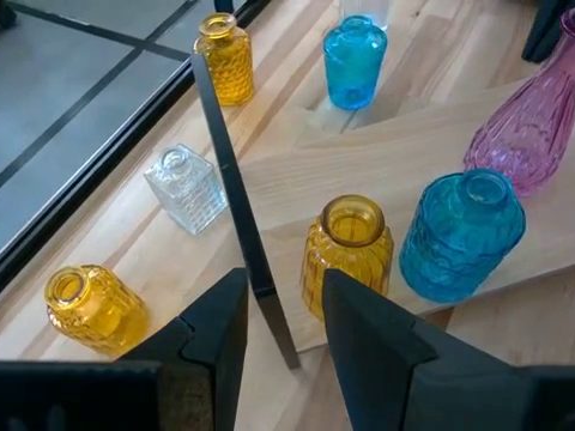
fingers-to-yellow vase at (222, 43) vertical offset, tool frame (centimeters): 9.4 up
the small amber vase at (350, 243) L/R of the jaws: right
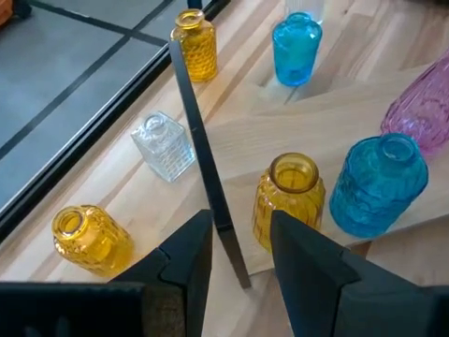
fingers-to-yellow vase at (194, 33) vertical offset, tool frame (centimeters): 9.5 up
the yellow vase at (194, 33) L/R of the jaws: left
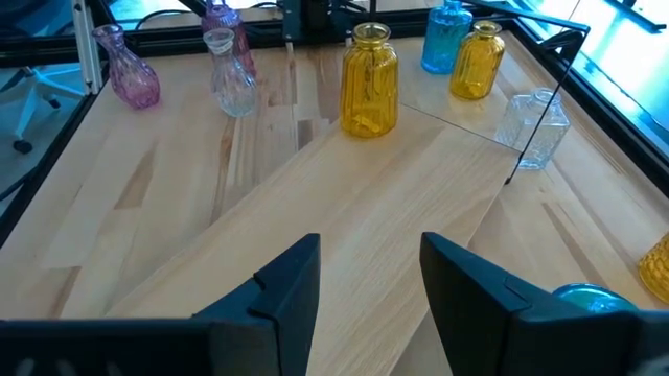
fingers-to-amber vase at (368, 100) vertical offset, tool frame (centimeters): 1.7 up
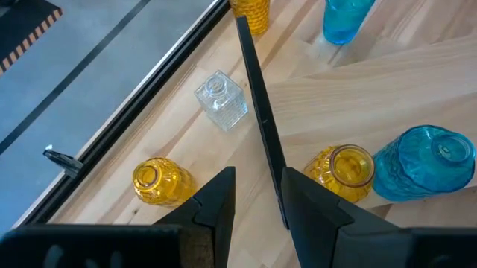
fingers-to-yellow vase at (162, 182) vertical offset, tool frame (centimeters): 9.3 down
